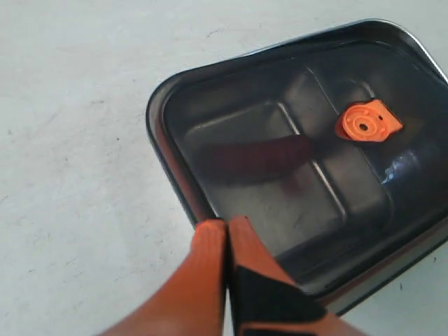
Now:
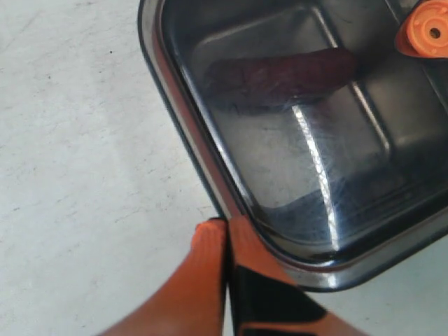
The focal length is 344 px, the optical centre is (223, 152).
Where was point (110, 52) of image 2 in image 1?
[118, 138]
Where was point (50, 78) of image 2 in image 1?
[67, 160]
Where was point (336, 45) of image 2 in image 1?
[298, 133]
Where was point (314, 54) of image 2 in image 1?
[279, 140]
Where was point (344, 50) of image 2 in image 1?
[305, 137]
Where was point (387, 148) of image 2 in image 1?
[344, 214]
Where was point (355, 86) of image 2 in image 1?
[315, 164]
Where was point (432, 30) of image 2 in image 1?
[360, 125]
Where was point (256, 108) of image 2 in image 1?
[235, 182]
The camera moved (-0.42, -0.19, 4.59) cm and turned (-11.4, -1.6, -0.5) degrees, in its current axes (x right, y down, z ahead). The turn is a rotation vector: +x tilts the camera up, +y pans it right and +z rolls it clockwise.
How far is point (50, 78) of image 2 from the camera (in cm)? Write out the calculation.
In image 1: (67, 160)
Lens distortion: small
With the camera's turn undone = (67, 160) rotated by (11.4, 1.6, 0.5) degrees = (76, 90)
Parallax in x = 76 - 50 = 26 px
Pixels from centre = 76 - 223 = -147 px
Depth = (focal length × move right - pixels from centre × move ahead) / parallax = (344 × (-0.42) - (-147) × 4.59) / 26 = (-144.48 - (-674.73)) / 26 = 530.25 / 26 = 20.4 cm
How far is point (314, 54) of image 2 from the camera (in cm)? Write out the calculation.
In image 1: (279, 140)
Lens distortion: small
With the camera's turn undone = (279, 140) rotated by (11.4, 1.6, 0.5) degrees = (291, 70)
Parallax in x = 291 - 314 = -23 px
Pixels from centre = 291 - 223 = 68 px
Depth = (focal length × move right - pixels from centre × move ahead) / parallax = (344 × (-0.42) - 68 × 4.59) / (-23) = (-144.48 - 312.12) / (-23) = -456.6 / (-23) = 19.9 cm
